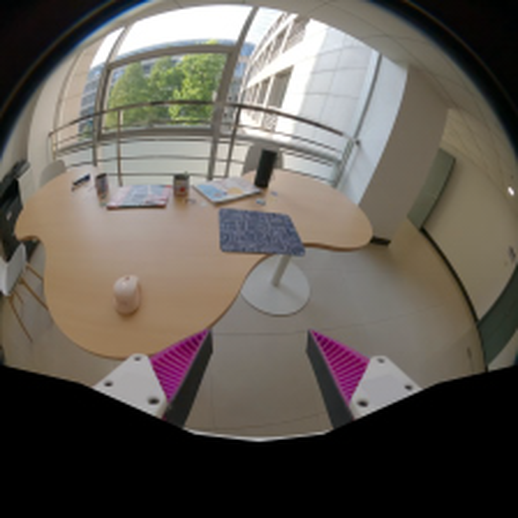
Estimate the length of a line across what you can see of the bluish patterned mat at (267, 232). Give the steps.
True span ~ 30.3 cm
Edge pixels: (219, 230), (298, 234)
Span in the image = sqrt((298 - 219)**2 + (234 - 230)**2) = 79 px
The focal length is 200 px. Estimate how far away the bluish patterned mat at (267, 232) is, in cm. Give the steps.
Distance from the camera = focal length * true span / span in the image = 200 * 30.3 / 79 = 76.7 cm
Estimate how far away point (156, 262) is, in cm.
53.4
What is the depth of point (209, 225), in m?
0.708
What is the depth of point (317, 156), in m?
2.173
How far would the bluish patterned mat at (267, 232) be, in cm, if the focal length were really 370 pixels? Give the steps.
Distance from the camera = focal length * true span / span in the image = 370 * 30.3 / 79 = 141.9 cm
